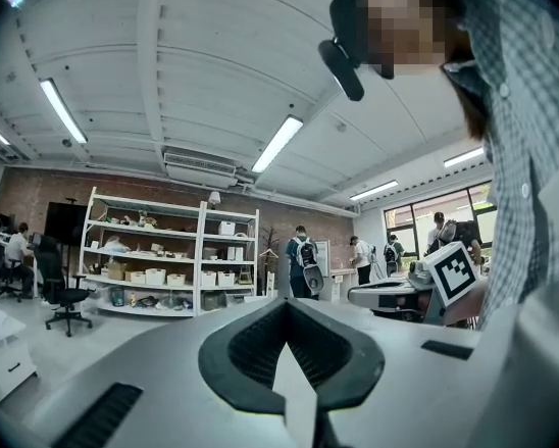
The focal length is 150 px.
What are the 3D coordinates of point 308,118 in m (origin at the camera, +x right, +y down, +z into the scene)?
(0.344, -1.272, 1.635)

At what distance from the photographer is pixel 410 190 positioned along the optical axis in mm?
3477

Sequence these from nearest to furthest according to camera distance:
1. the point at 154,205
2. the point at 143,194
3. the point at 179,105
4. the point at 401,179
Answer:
the point at 179,105 → the point at 154,205 → the point at 143,194 → the point at 401,179

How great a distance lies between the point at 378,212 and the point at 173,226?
5.58 meters

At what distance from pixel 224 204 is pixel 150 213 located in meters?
1.50

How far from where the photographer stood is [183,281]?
2139mm

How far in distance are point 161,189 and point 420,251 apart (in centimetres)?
652.5

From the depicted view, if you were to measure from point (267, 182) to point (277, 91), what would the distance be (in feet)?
7.33

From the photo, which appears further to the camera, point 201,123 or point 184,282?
point 184,282

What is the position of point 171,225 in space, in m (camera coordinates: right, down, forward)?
(-2.046, 0.016, 2.606)

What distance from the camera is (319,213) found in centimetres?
452.0

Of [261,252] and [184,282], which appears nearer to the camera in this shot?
[184,282]

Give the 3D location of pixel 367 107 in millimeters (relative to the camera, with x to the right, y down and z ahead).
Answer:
(1090, -1461, 1492)

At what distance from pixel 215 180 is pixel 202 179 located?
0.870 ft

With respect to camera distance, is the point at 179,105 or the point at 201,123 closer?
the point at 179,105

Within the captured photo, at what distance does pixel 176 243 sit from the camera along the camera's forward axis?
2597 mm

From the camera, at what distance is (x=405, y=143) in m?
1.95

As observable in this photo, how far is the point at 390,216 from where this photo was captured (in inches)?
167.12

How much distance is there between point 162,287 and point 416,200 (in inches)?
240.47

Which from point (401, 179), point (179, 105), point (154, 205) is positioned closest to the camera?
point (179, 105)

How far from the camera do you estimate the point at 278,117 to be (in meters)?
1.81

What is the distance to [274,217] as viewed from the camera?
3749 millimetres

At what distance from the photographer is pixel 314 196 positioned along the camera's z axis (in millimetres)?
4332
